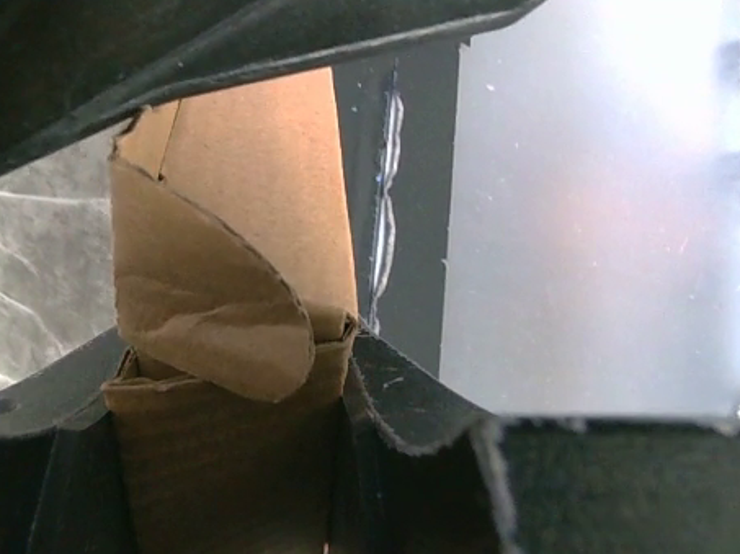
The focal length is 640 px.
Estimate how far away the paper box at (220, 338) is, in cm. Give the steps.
Actual span ≈ 3.1 cm
Edges: (126, 338), (350, 338)
Span in the image = 350 − 126 = 224 px
Depth = focal length × actual span ÷ span in the image = 640 × 3.1 ÷ 224 = 8.9 cm
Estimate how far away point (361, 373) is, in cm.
9.3
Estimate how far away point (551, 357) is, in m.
0.44
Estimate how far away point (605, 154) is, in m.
0.50
